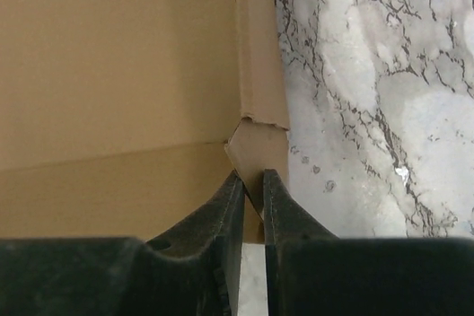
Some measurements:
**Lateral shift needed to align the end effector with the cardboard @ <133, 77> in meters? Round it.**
0.08 metres to the left

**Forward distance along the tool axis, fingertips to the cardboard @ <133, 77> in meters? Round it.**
approx. 0.08 metres

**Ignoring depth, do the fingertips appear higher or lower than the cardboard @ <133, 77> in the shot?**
lower

